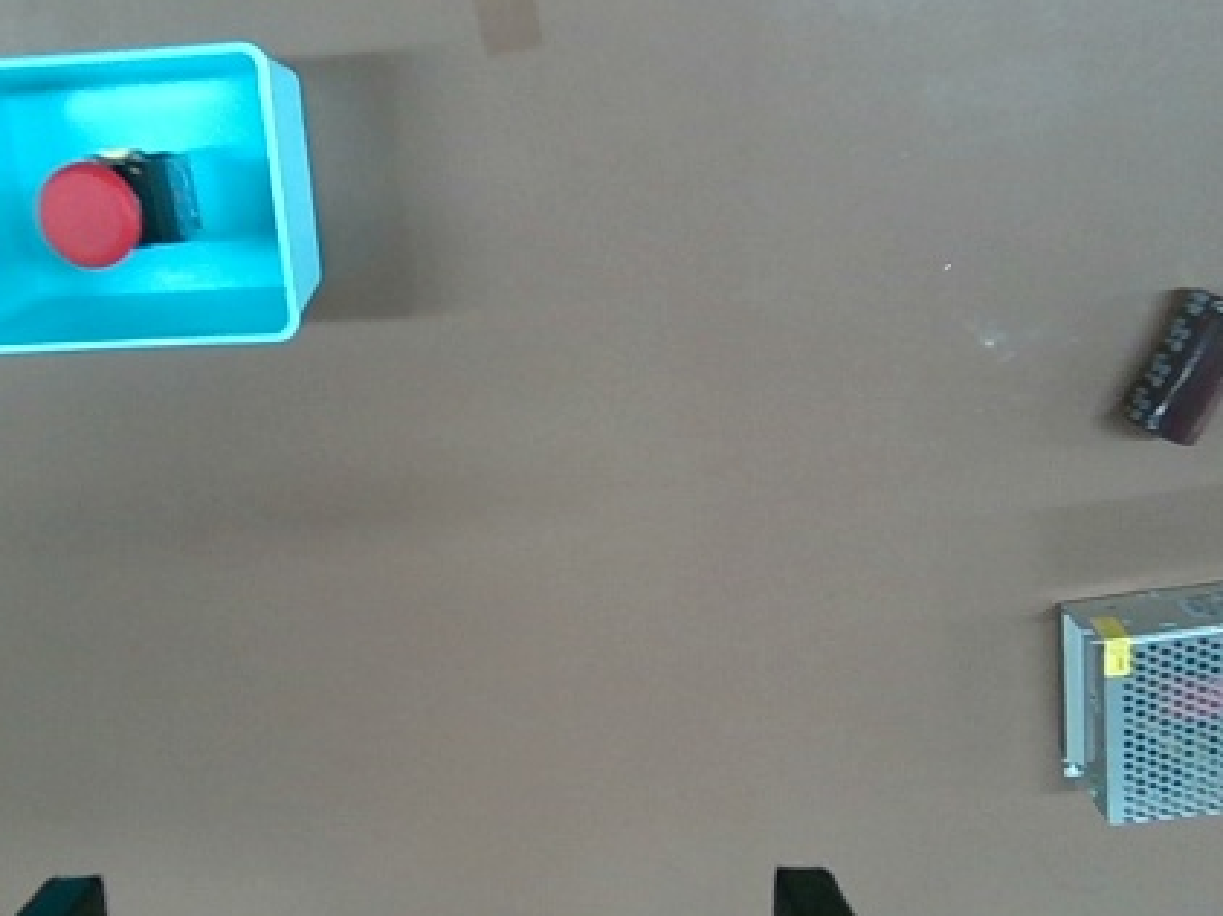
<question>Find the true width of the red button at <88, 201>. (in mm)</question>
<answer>38 mm.</answer>
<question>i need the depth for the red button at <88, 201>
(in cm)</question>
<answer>41.2 cm.</answer>
